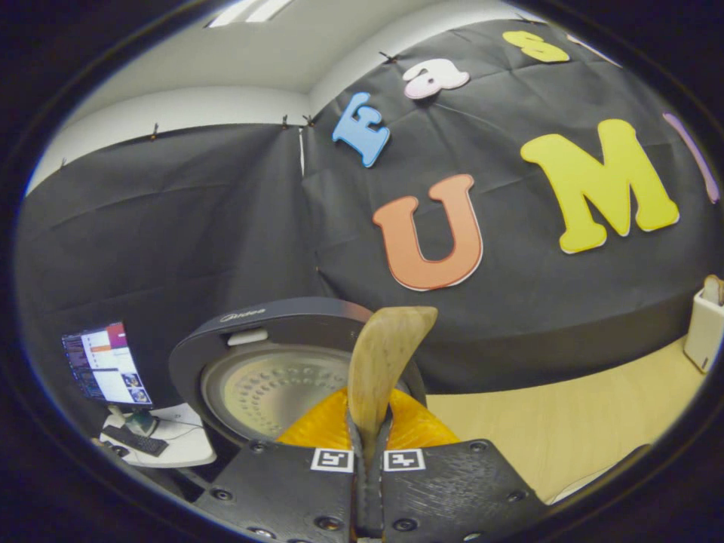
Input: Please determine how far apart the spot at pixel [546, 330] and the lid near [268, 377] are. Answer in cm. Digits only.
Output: 58.8
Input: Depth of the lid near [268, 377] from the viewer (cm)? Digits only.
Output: 16.1
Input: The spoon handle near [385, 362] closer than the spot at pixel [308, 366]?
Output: yes
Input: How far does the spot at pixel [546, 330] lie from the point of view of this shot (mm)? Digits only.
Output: 453
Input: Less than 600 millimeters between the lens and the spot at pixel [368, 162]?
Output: no
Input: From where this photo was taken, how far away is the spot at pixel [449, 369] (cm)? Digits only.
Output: 64.5
